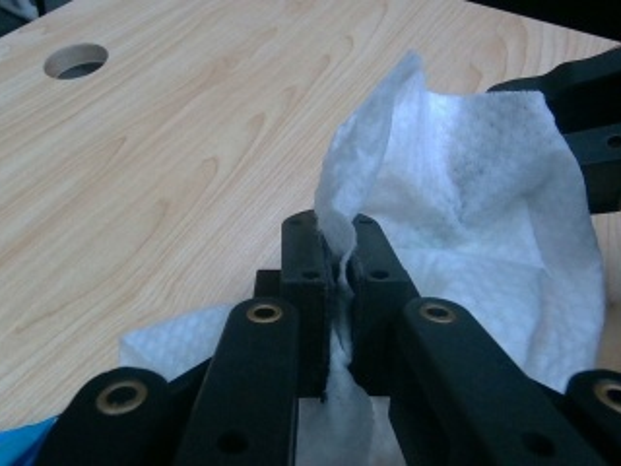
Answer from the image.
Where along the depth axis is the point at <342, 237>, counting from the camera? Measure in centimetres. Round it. Approx. 9 cm.
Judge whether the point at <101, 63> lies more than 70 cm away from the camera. No.
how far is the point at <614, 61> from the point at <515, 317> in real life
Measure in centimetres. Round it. Approx. 7 cm.
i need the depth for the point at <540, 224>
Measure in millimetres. Approx. 108 mm.
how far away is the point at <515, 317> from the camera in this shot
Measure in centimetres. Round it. Approx. 11 cm.
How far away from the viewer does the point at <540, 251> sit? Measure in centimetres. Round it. Approx. 11 cm.
